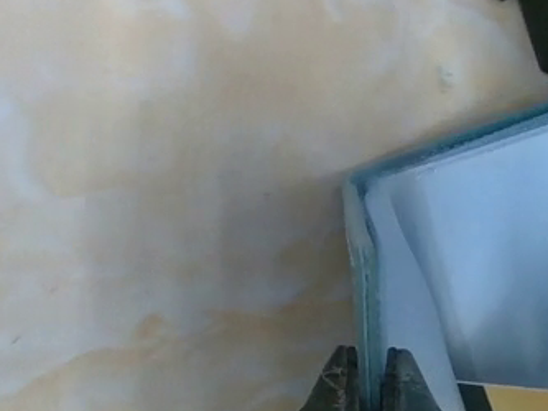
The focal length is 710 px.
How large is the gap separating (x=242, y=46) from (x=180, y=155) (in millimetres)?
30

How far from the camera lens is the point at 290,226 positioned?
0.567 feet

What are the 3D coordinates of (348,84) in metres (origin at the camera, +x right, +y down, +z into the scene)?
(0.019, -0.030, 0.181)

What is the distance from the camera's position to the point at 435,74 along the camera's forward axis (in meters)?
0.192

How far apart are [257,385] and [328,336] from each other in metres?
0.022

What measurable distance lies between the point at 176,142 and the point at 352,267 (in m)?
0.048

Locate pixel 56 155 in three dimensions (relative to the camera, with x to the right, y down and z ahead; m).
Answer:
(-0.043, -0.010, 0.152)

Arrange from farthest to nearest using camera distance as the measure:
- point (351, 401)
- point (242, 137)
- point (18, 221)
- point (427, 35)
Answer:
point (427, 35) → point (242, 137) → point (18, 221) → point (351, 401)

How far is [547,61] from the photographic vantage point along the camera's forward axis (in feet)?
0.670

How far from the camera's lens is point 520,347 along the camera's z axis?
0.179m

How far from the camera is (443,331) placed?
0.577 ft

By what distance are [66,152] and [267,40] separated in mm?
53

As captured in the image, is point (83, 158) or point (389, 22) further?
point (389, 22)

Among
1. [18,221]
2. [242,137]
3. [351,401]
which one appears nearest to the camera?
[351,401]

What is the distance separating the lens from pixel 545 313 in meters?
0.181

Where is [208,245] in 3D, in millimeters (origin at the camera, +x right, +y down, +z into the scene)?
(-14, 9, 164)

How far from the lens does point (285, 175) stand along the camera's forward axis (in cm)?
17.3

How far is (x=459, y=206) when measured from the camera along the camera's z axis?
0.179m

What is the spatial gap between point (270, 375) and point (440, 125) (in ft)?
0.266

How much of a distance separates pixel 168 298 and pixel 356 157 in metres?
0.059

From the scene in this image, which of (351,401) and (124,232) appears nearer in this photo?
(351,401)

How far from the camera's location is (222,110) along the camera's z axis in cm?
16.7

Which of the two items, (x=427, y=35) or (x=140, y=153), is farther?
(x=427, y=35)
